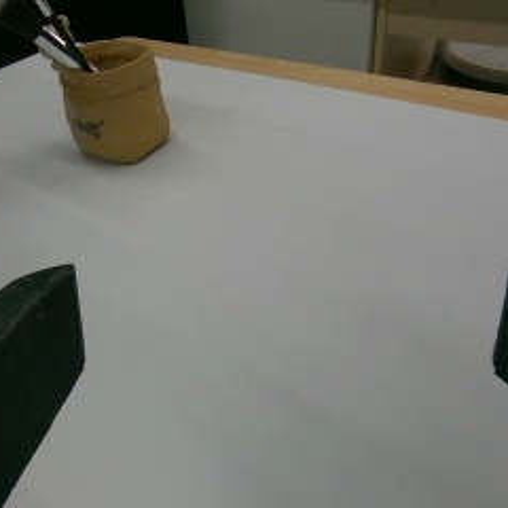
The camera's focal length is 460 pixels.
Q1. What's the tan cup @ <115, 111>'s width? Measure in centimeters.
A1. approximately 7.7 cm

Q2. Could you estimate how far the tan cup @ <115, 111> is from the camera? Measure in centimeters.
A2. approximately 34.8 cm

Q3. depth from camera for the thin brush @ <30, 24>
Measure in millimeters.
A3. approximately 306 mm

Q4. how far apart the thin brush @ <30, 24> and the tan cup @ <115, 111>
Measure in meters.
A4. approximately 0.077 m

